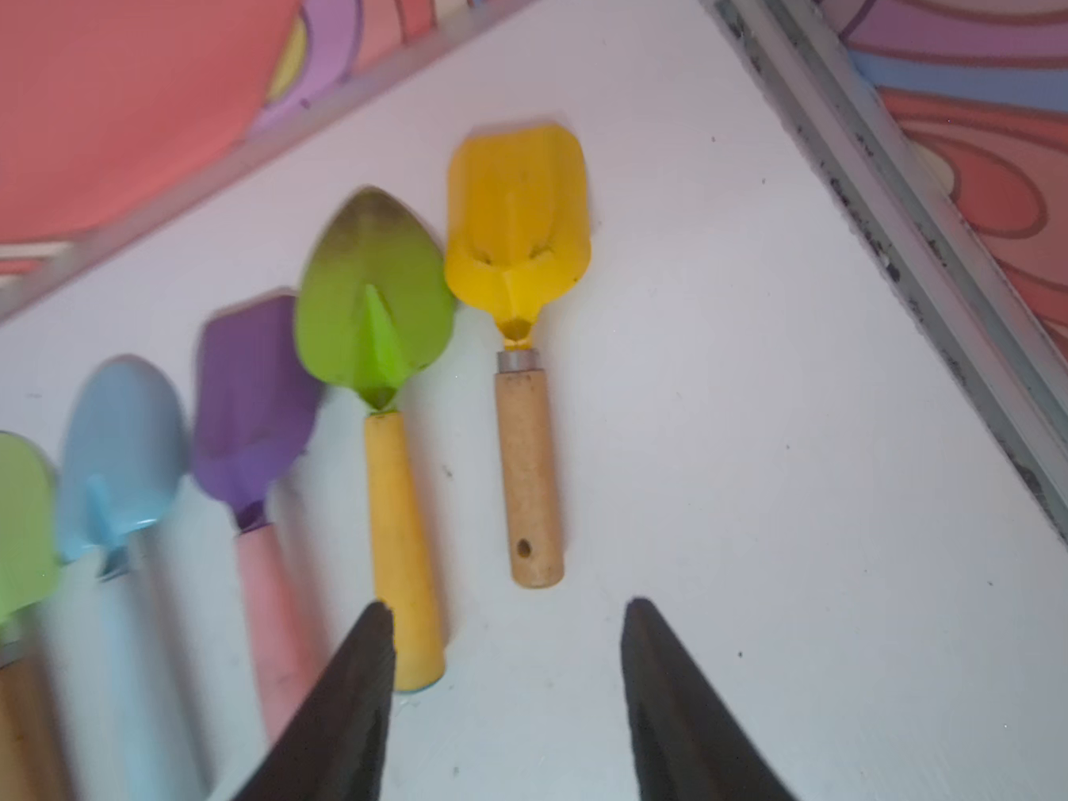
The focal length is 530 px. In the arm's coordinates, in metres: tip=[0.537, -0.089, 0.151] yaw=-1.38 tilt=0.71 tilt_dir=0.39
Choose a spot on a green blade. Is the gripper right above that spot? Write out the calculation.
Green blade: at (374, 297)
Where the gripper would land: (557, 539)
Offset right in the image ≈ -0.081 m
Offset up in the image ≈ 0.094 m
Image right, in the arm's axes = (cos(yaw), sin(yaw)) = (cos(-1.38), sin(-1.38)) = (0.190, -0.982)
Image up, in the arm's axes = (-sin(yaw), cos(yaw)) = (0.982, 0.190)
Move = offset right × image right + offset up × image up = -0.081 × (0.190, -0.982) + 0.094 × (0.982, 0.190) = (0.077, 0.097) m
Target = tip + move = (0.537, -0.089) + (0.077, 0.097) = (0.614, 0.008) m
Length of the move = √(0.077² + 0.097²) = 0.124 m
Lined up (within 0.02 m)? 0.124 ≥ 0.02, so no
